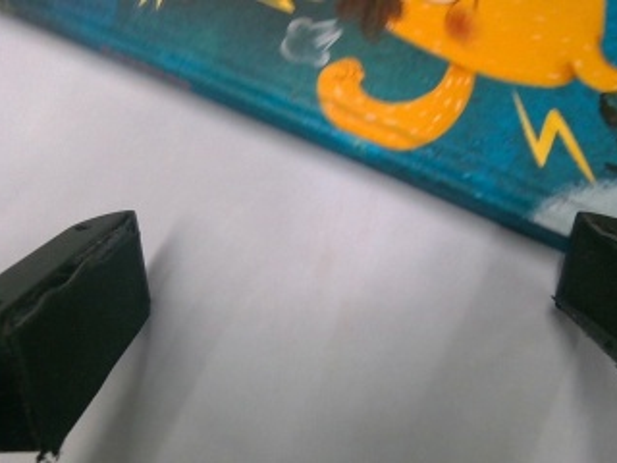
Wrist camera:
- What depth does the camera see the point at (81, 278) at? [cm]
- approximately 6.7 cm
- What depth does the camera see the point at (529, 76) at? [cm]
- approximately 11.2 cm
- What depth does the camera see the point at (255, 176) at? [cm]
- approximately 10.8 cm
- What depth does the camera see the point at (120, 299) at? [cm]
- approximately 7.8 cm
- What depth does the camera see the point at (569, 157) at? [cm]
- approximately 10.5 cm
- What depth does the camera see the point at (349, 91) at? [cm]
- approximately 11.3 cm
